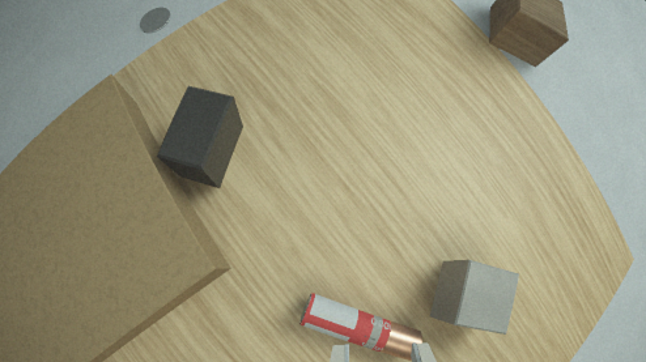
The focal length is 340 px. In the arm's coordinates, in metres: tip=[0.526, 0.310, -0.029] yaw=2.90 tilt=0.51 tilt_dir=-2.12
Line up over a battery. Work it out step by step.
Battery: at (358, 327)
Where the gripper would land: (348, 319)
Error right in the picture: about 0.005 m
Error up in the picture: about -0.004 m
Picture right, in the arm's axes = (cos(yaw), sin(yaw)) = (cos(2.90), sin(2.90)) = (-0.971, 0.239)
Picture up, in the arm's axes = (-sin(yaw), cos(yaw)) = (-0.239, -0.971)
Move = error right * picture right + error up * picture up = 0.005 * (-0.971, 0.239) + (-0.004) * (-0.239, -0.971) = (-0.004, 0.005) m
Goal = tip + move = (0.526, 0.310) + (-0.004, 0.005) = (0.522, 0.315) m
Length of the move = sqrt((-0.004)^2 + 0.005^2) = 0.006 m
Lined up already (within 0.02 m)? 0.006 < 0.02, so yes
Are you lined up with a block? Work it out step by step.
Block: at (475, 296)
Where the gripper would land: (348, 319)
Error right in the picture: about 0.063 m
Error up in the picture: about 0.011 m
Picture right, in the arm's axes = (cos(yaw), sin(yaw)) = (cos(2.90), sin(2.90)) = (-0.971, 0.239)
Picture up, in the arm's axes = (-sin(yaw), cos(yaw)) = (-0.239, -0.971)
Move = error right * picture right + error up * picture up = 0.063 * (-0.971, 0.239) + 0.011 * (-0.239, -0.971) = (-0.064, 0.004) m
Goal = tip + move = (0.526, 0.310) + (-0.064, 0.004) = (0.462, 0.314) m
Length of the move = sqrt((-0.064)^2 + 0.004^2) = 0.064 m
Lined up (within 0.02 m)? 0.064 >= 0.02, so no
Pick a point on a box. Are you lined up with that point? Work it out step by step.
Box: at (81, 245)
Where the gripper would land: (348, 319)
Error right in the picture: about -0.133 m
Error up in the picture: about 0.035 m
Picture right, in the arm's axes = (cos(yaw), sin(yaw)) = (cos(2.90), sin(2.90)) = (-0.971, 0.239)
Picture up, in the arm's axes = (-sin(yaw), cos(yaw)) = (-0.239, -0.971)
Move = error right * picture right + error up * picture up = -0.133 * (-0.971, 0.239) + 0.035 * (-0.239, -0.971) = (0.121, -0.066) m
Goal = tip + move = (0.526, 0.310) + (0.121, -0.066) = (0.647, 0.244) m
Length of the move = sqrt(0.121^2 + (-0.066)^2) = 0.138 m
Lined up (within 0.02 m)? 0.138 >= 0.02, so no
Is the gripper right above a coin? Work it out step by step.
Coin: at (154, 20)
Where the gripper would land: (348, 319)
Error right in the picture: about -0.137 m
Error up in the picture: about 0.199 m
Picture right, in the arm's axes = (cos(yaw), sin(yaw)) = (cos(2.90), sin(2.90)) = (-0.971, 0.239)
Picture up, in the arm's axes = (-sin(yaw), cos(yaw)) = (-0.239, -0.971)
Move = error right * picture right + error up * picture up = -0.137 * (-0.971, 0.239) + 0.199 * (-0.239, -0.971) = (0.085, -0.226) m
Goal = tip + move = (0.526, 0.310) + (0.085, -0.226) = (0.611, 0.084) m
Length of the move = sqrt(0.085^2 + (-0.226)^2) = 0.241 m
Lined up (within 0.02 m)? 0.241 >= 0.02, so no
